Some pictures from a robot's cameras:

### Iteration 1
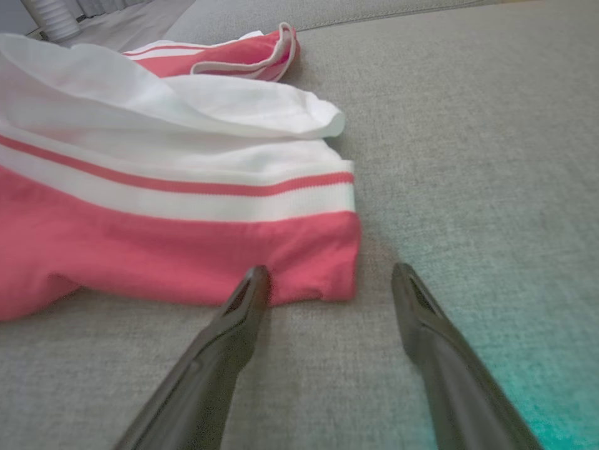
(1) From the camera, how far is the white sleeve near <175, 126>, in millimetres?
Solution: 117 mm
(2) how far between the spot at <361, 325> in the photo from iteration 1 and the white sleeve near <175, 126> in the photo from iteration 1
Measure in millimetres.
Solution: 94 mm
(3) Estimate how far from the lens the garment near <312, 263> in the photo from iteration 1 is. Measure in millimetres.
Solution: 96 mm

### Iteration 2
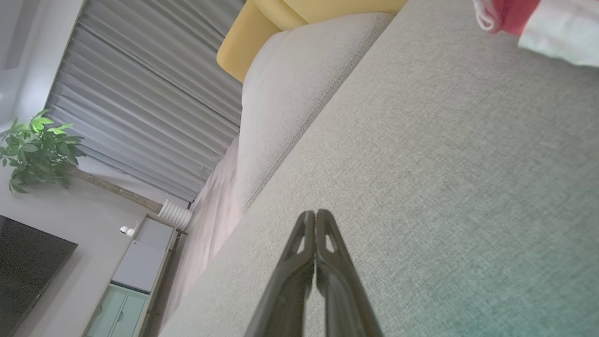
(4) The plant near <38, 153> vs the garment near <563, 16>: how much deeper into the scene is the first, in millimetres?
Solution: 2589 mm
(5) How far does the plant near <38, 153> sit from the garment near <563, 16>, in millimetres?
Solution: 3735 mm
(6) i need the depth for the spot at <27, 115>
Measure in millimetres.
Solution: 3310 mm

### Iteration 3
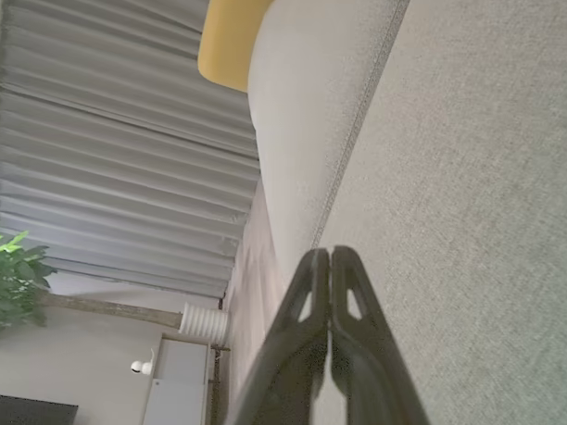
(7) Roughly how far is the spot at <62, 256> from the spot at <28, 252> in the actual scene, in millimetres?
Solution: 809 mm

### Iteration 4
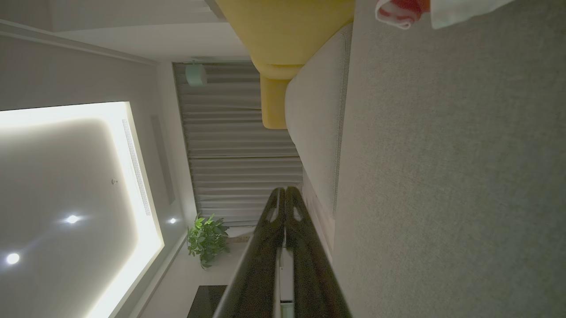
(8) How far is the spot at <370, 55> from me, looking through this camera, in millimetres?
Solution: 268 mm
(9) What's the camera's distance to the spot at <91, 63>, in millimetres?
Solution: 2162 mm
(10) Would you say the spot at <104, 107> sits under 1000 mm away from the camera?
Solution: nope
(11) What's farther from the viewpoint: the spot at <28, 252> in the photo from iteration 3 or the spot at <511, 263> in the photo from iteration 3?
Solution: the spot at <28, 252> in the photo from iteration 3
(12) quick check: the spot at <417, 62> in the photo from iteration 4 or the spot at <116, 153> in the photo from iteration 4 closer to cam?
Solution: the spot at <417, 62> in the photo from iteration 4
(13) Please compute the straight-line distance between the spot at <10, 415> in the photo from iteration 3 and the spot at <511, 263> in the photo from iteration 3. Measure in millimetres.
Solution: 3217 mm
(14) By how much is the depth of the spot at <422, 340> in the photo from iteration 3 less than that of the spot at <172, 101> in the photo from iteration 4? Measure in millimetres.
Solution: 3251 mm
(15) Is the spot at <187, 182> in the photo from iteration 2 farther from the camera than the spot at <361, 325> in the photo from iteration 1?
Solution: yep
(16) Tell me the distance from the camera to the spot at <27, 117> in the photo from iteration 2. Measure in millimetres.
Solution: 3323 mm
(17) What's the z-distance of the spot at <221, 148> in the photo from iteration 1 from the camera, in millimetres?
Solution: 120 mm
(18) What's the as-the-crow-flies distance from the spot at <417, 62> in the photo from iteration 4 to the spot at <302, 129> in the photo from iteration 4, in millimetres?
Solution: 855 mm
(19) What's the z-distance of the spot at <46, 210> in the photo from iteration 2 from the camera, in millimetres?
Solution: 2668 mm
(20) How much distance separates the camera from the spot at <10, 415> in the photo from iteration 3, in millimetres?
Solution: 2689 mm
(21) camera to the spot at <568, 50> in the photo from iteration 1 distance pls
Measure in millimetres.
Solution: 171 mm
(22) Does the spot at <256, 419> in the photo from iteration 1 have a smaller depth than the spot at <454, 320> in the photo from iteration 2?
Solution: yep
